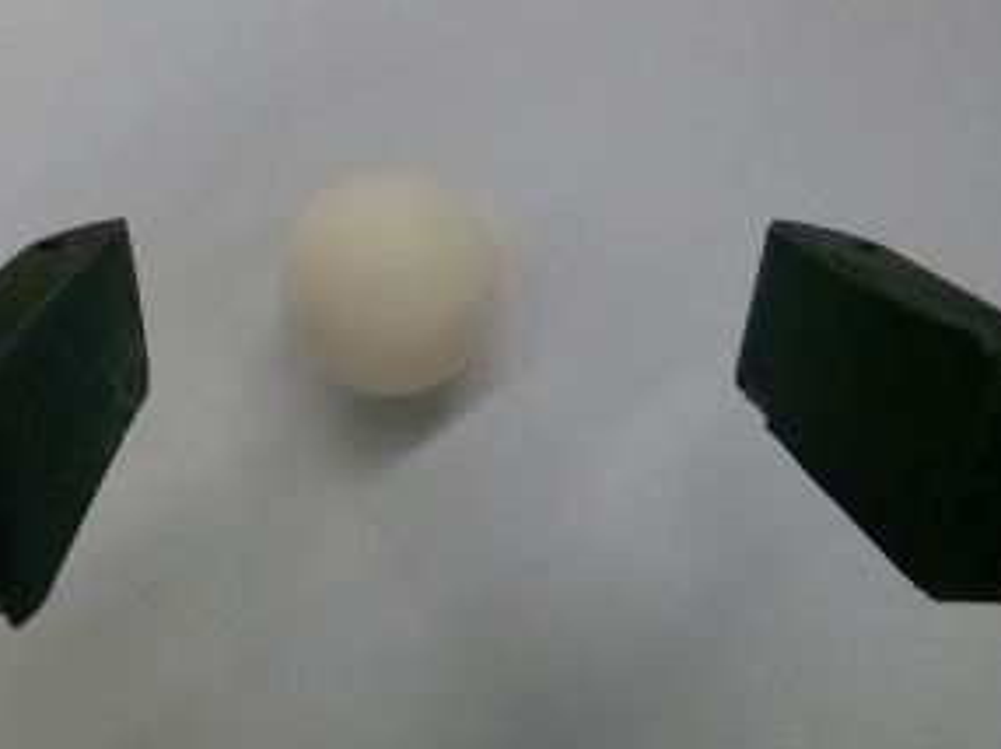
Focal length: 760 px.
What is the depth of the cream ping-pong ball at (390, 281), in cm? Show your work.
True span: about 3.7 cm
Endpoints: (390, 176), (390, 393)
Apparent span = 393 - 176 = 217 px
Depth = focal length * true span / apparent span = 760 * 3.7 / 217 = 13.0 cm
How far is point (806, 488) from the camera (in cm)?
14.6
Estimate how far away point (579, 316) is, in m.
0.159
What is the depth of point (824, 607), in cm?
13.7
